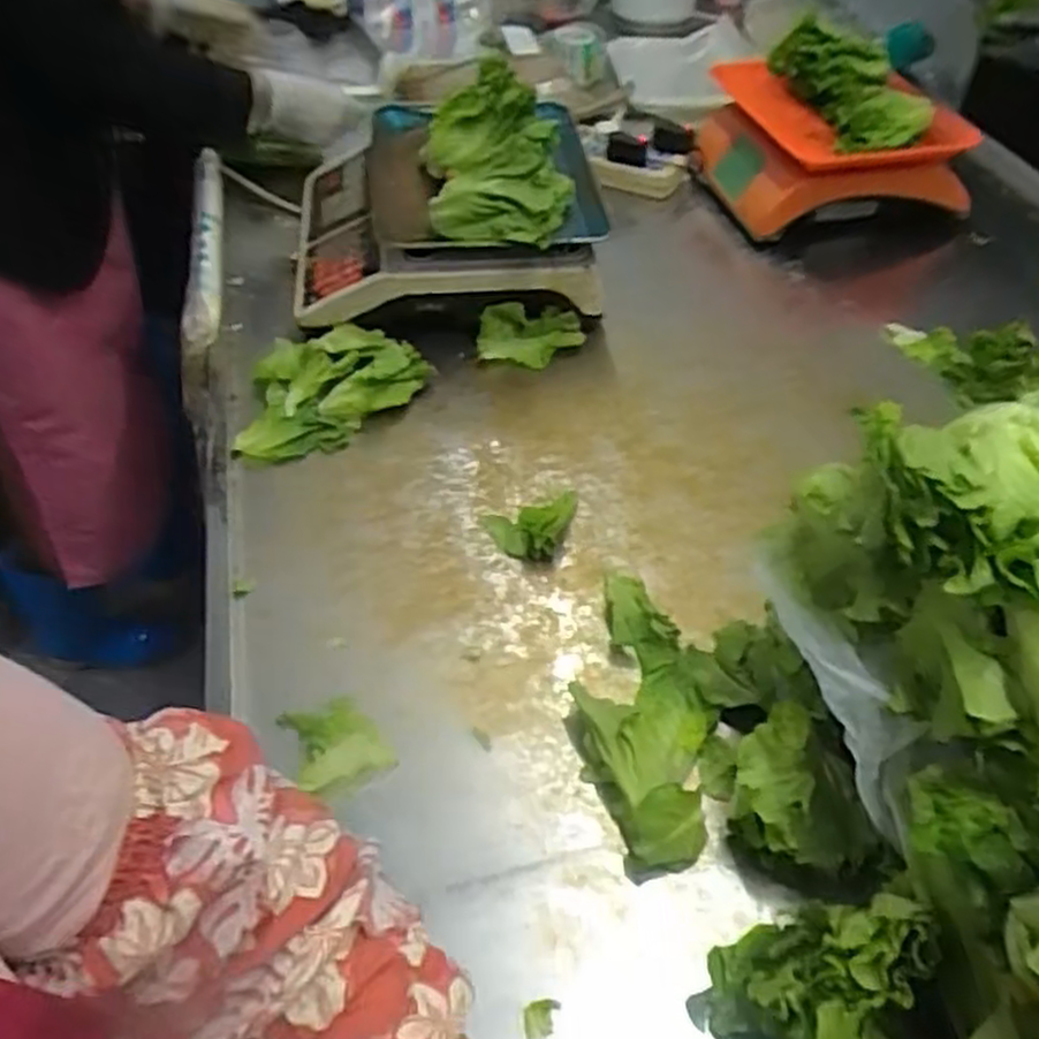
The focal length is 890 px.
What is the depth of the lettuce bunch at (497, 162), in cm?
87.4
